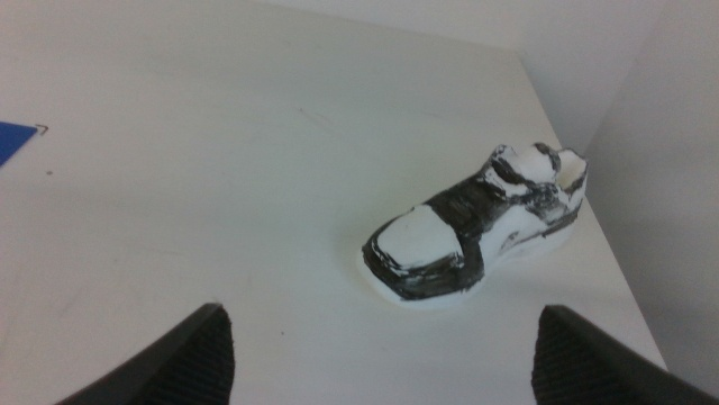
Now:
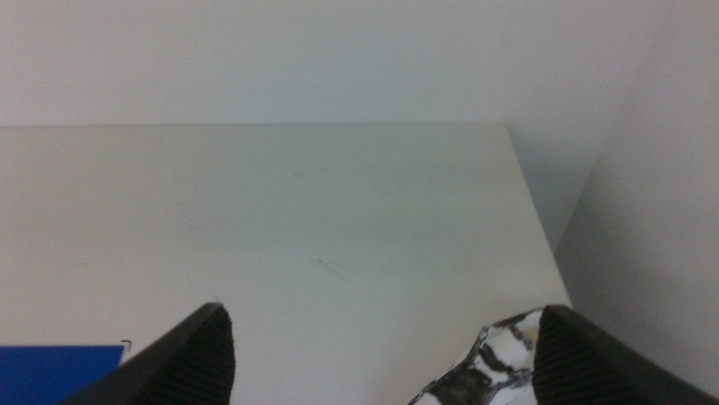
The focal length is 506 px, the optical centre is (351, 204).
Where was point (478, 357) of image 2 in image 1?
[490, 170]
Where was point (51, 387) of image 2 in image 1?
out of view
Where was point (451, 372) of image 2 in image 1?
[454, 187]
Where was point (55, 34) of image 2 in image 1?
out of view
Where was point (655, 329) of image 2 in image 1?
[653, 282]
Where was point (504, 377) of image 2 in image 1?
[522, 190]
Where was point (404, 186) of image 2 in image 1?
[405, 75]
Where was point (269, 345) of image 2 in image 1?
[225, 162]
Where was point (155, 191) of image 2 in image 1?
[120, 23]
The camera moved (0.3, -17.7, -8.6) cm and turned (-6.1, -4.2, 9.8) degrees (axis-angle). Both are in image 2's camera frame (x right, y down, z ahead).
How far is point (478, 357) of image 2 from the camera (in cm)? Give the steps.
Same point in image 1: (490, 170)
Lens distortion: small
With the camera's turn undone = (490, 170) rotated by (6.1, 4.2, -9.8) degrees = (520, 87)
Disparity in y = 87 - 357 = -270 px
Pixels from centre = 87 - 204 = -117 px
Depth = (focal length * move down - pixels from centre * move ahead) / disparity = (506 * (-17.7) - (-117) * (-8.6)) / (-270) = (-8956.2 - 1006.2) / (-270) = -9962.4 / (-270) = 36.9 cm
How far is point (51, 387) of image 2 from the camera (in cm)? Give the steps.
Same point in image 1: out of view, so can't triangulate
Estimated depth ~ 41.6 cm
